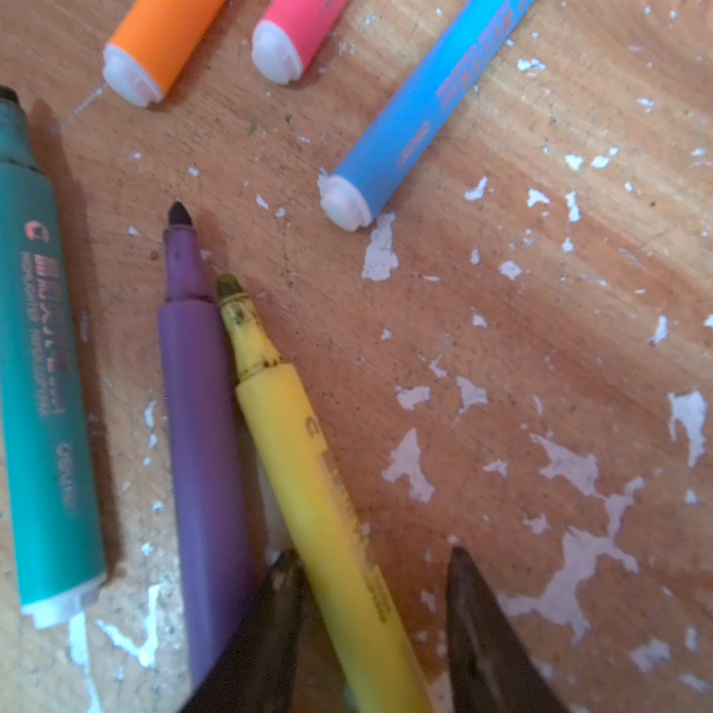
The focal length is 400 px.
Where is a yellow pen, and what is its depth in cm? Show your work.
Position in the image: (346, 580)
Opposite edges: (281, 512), (343, 487)
Apparent span = √((343 - 281)² + (512 - 487)²) = 67 px
Physical span ≈ 1.5 cm
Distance from the camera = focal length × physical span / apparent span = 400 × 1.5 / 67 = 9.0 cm
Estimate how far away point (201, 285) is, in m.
0.098
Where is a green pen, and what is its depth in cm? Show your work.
Position in the image: (60, 562)
Opposite edges: (12, 90), (66, 620)
Apparent span = √((66 - 12)² + (620 - 90)²) = 533 px
Physical span ≈ 12.3 cm
Distance from the camera = focal length × physical span / apparent span = 400 × 12.3 / 533 = 9.2 cm
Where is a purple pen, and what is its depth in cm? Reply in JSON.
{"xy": [191, 333], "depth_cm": 9.4}
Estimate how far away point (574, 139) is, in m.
0.123
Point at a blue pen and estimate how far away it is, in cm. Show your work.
Position in the image: (357, 189)
Opposite edges: (402, 85), (446, 121)
Apparent span = √((446 - 402)² + (121 - 85)²) = 57 px
Physical span ≈ 1.5 cm
Distance from the camera = focal length × physical span / apparent span = 400 × 1.5 / 57 = 10.5 cm
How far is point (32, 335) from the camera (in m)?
0.091
